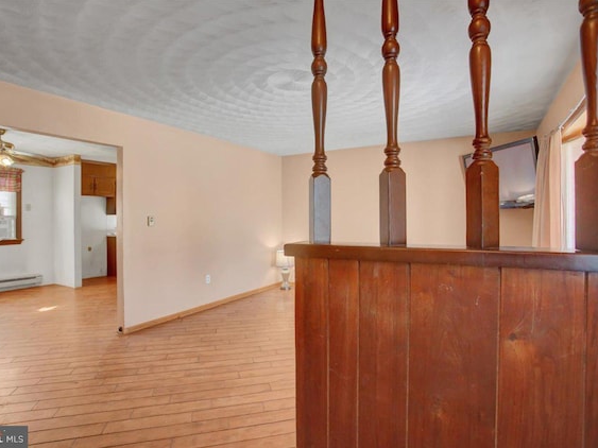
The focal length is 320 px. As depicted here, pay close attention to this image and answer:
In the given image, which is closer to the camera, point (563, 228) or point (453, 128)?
point (563, 228)

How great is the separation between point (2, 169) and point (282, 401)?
635cm

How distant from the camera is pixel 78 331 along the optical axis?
3539 mm

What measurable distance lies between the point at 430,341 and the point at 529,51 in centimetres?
236

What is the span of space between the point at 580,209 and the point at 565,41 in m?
2.06

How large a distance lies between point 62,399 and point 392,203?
267 cm

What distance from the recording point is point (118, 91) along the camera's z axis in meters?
2.76

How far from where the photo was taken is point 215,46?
6.69 feet

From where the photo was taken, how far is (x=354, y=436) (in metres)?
0.86

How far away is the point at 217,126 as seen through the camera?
3.89 m

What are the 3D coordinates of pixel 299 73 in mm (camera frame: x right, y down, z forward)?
(-2, -1159, 2429)

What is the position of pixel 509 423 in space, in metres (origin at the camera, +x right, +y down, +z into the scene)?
(0.46, 0.43, 0.70)

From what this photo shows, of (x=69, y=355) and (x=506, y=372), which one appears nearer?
(x=506, y=372)

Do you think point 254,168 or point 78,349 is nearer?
point 78,349

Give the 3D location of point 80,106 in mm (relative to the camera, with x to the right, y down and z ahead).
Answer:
(-2118, -1136, 3015)

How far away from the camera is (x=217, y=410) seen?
210cm

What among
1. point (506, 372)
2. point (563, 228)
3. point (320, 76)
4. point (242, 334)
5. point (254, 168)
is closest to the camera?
point (506, 372)

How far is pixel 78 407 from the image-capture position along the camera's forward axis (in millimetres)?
2112

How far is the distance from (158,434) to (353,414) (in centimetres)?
157

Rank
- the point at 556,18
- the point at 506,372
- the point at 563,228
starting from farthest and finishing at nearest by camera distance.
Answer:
1. the point at 563,228
2. the point at 556,18
3. the point at 506,372

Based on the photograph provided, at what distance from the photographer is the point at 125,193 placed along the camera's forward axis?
3382mm

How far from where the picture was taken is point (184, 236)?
4.10 meters

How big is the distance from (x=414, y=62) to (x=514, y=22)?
0.60m
